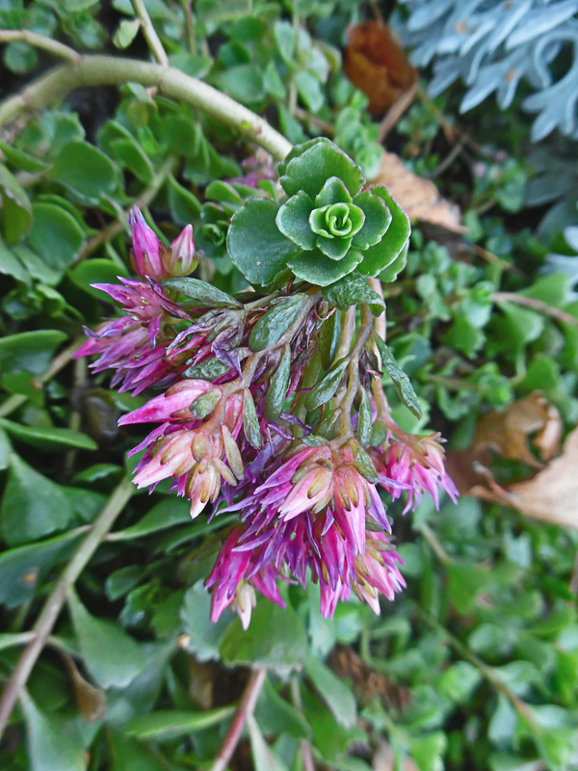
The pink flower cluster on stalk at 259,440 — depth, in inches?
I'd estimate 4.8 in.
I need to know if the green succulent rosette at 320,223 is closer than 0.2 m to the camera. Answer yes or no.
yes
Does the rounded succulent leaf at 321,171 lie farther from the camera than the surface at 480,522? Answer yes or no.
no
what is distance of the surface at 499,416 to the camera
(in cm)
Around 21.7 cm.
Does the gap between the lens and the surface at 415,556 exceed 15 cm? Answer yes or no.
yes
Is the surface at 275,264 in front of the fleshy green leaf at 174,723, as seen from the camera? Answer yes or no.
yes
